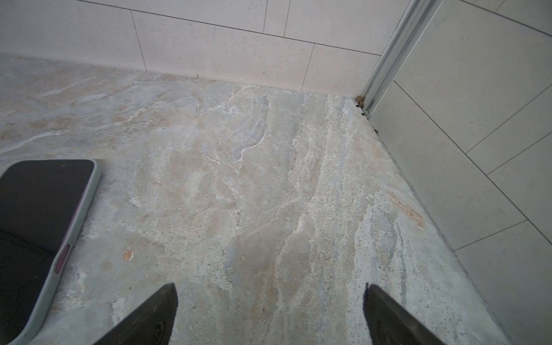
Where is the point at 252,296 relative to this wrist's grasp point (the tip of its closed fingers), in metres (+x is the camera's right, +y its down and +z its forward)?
(-0.010, 0.038, 0.072)

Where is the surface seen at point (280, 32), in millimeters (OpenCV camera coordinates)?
(24, -253, 339)

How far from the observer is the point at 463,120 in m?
0.27

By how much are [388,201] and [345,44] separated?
290mm

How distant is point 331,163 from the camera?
0.934 ft

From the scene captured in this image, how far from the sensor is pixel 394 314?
7.1 centimetres

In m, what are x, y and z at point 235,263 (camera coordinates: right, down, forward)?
(-0.029, 0.067, 0.179)

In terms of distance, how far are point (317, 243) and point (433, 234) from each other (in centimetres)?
15.8

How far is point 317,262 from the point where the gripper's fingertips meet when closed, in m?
0.11

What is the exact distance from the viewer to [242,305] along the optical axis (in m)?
0.16

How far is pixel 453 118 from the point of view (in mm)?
283

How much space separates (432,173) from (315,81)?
0.876ft

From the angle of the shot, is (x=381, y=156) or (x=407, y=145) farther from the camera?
(x=407, y=145)

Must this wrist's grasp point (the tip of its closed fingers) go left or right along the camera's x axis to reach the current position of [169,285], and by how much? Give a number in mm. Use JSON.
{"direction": "left", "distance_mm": 45}

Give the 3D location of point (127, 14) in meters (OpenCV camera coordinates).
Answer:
(-0.215, -0.251, 0.302)

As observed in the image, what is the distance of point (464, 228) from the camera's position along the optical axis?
0.27 meters

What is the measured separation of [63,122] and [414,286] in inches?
17.56

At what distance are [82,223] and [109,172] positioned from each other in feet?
0.20

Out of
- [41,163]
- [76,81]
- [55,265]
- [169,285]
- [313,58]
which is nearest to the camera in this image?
[169,285]

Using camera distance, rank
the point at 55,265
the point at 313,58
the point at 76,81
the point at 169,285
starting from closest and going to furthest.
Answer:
the point at 169,285 < the point at 55,265 < the point at 76,81 < the point at 313,58

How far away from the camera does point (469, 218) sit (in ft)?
0.85

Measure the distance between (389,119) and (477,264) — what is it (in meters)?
0.26

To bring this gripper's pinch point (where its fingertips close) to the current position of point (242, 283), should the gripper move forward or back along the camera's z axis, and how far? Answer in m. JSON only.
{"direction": "forward", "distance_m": 0.076}

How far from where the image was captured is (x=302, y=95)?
39.2 cm

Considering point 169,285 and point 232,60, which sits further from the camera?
point 232,60

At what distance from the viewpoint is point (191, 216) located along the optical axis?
19.9cm
